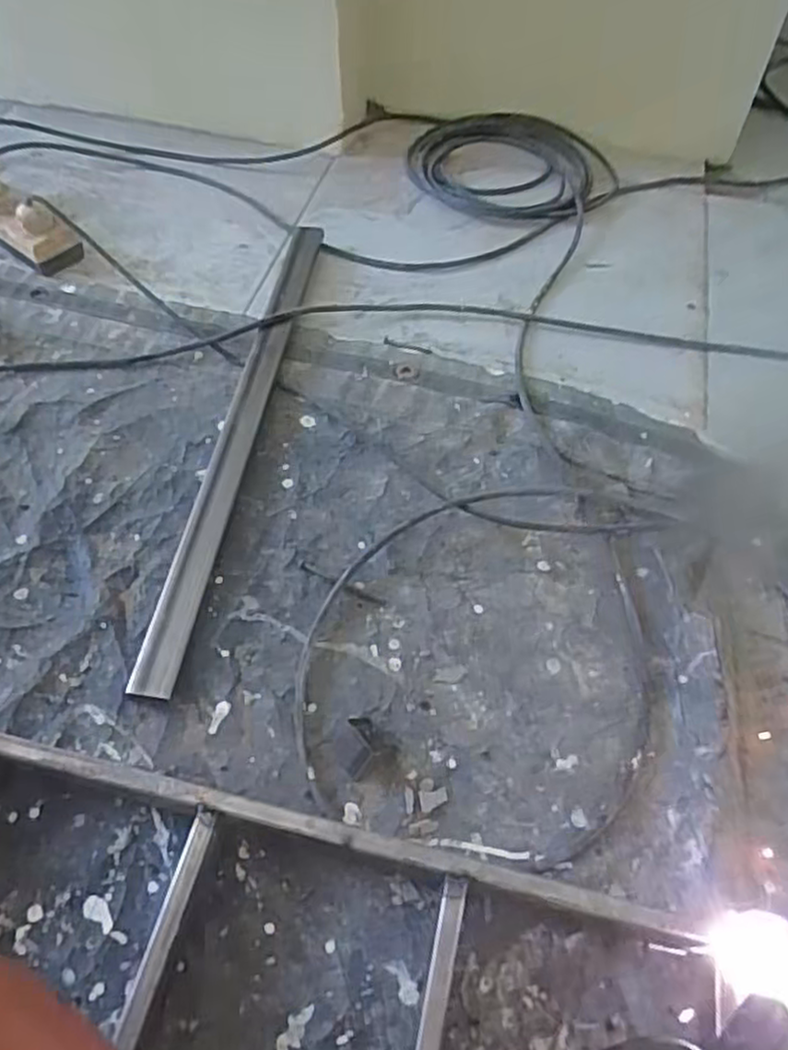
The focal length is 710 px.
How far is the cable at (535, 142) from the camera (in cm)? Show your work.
Opposite edges: (407, 172), (616, 173)
Physical size ≈ 28.0 cm
Size in pixels = √((616 - 407)² + (173 - 172)²) = 209 px
Distance from the camera = focal length × physical size / size in pixels = 710 × 28.0 / 209 = 95.1 cm
